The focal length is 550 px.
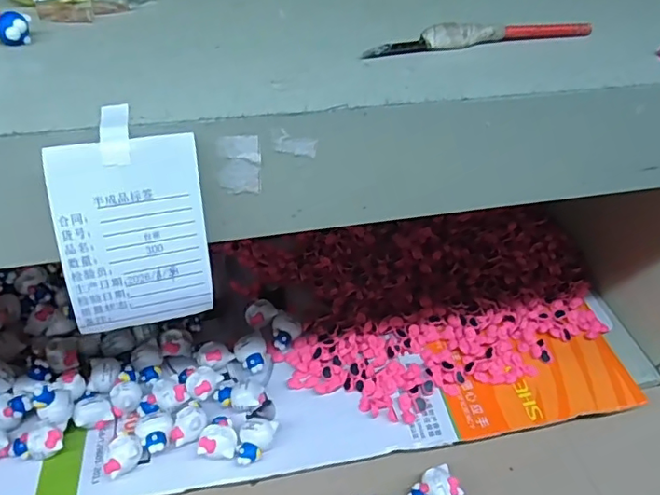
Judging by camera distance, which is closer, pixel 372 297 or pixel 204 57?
pixel 204 57

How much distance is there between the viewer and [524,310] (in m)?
0.478

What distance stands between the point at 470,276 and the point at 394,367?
0.127m

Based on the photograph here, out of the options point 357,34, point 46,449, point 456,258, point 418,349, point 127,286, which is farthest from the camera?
point 456,258

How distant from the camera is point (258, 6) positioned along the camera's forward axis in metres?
0.297

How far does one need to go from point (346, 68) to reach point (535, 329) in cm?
31.8

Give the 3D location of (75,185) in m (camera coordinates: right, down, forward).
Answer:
(-0.089, -0.021, 0.195)

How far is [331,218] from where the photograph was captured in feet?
0.823

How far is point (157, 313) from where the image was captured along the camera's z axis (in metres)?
0.220

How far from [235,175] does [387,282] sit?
295 mm

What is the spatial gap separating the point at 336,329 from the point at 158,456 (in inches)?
6.53

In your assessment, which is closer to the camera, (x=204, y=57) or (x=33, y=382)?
(x=204, y=57)

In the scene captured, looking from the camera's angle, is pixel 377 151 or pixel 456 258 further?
pixel 456 258

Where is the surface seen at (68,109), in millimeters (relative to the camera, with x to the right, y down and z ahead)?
(-96, -51, 207)

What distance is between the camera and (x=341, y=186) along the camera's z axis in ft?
0.791

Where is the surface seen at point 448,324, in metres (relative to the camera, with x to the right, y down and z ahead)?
(0.102, 0.066, 0.468)

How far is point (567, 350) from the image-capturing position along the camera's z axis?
45.5 cm

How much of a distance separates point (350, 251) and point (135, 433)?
24.3 centimetres

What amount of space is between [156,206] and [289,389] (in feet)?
0.840

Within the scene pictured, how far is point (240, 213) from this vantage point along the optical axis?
0.238 m

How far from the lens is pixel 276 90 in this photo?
0.224m

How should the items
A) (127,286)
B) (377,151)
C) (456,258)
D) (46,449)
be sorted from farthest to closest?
1. (456,258)
2. (46,449)
3. (377,151)
4. (127,286)

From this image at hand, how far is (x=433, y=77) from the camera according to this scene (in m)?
0.238
